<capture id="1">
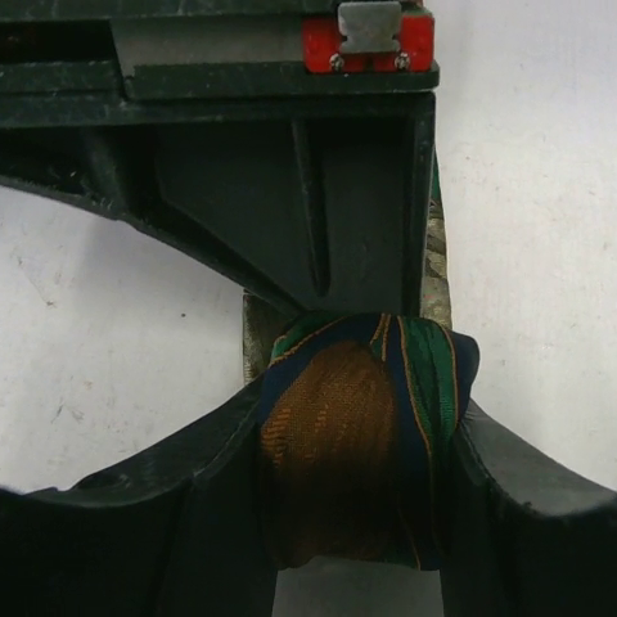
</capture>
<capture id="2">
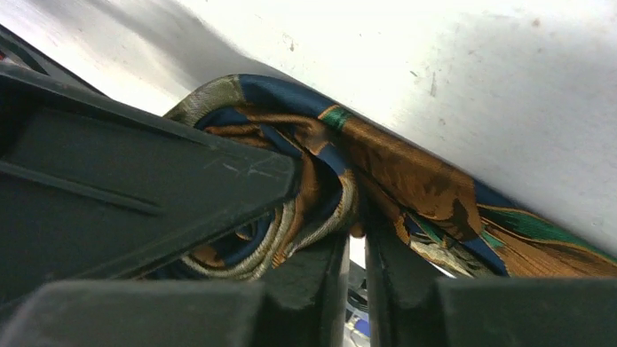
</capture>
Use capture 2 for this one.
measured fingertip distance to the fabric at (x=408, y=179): 4.9 centimeters
